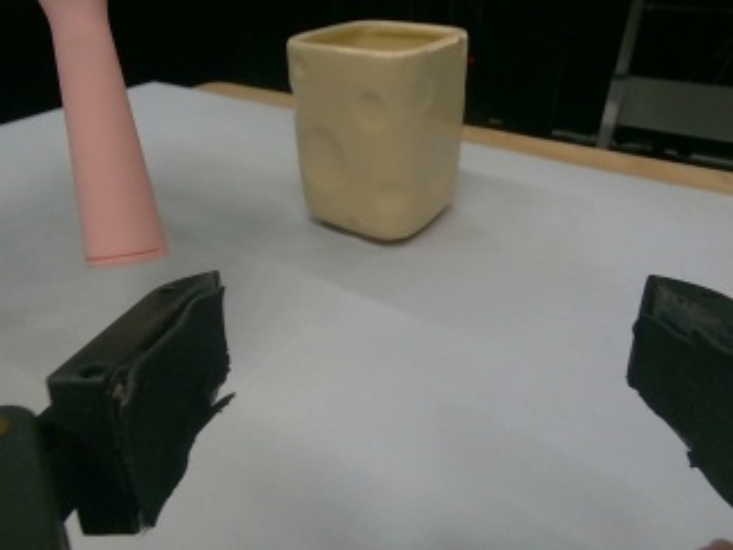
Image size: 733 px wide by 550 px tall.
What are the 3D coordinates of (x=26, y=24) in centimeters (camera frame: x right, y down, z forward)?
(-47.2, -34.9, 69.7)

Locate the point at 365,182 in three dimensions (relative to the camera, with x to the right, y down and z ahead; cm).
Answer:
(0.0, -5.2, 27.8)

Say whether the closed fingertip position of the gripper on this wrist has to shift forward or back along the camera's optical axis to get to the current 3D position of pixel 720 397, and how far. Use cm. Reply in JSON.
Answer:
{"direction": "back", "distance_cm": 3.9}

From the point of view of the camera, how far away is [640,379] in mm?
92

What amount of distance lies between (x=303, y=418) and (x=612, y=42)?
5.374ft

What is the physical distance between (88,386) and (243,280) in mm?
220

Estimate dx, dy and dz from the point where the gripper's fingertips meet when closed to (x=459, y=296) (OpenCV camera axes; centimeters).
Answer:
(3.7, 0.5, 14.8)

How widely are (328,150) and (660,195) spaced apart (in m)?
0.24

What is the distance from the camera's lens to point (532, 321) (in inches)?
9.51

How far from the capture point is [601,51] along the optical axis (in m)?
1.48

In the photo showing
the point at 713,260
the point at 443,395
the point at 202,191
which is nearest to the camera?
the point at 443,395

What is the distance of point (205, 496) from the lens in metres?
0.17

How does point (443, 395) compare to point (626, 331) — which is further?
point (626, 331)

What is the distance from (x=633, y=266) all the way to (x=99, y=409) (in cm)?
28.3

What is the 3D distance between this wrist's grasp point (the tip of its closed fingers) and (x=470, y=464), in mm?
97

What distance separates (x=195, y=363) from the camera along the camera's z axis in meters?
0.08

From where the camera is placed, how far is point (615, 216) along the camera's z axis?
324 millimetres

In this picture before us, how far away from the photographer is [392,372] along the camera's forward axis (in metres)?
0.22

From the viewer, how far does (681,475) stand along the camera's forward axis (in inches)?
6.81

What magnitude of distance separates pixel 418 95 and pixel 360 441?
16.9 centimetres

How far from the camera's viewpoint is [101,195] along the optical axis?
18.7 cm

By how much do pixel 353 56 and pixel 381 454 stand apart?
7.25 inches

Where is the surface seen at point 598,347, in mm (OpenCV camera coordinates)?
(107, 33, 226)

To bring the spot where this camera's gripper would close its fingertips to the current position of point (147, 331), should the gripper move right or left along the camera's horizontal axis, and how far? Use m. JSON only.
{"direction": "left", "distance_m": 0.043}

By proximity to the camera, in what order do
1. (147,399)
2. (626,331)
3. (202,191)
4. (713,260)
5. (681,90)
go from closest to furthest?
(147,399) → (626,331) → (713,260) → (202,191) → (681,90)

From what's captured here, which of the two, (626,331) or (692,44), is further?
(692,44)

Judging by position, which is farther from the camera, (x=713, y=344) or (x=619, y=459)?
(x=619, y=459)
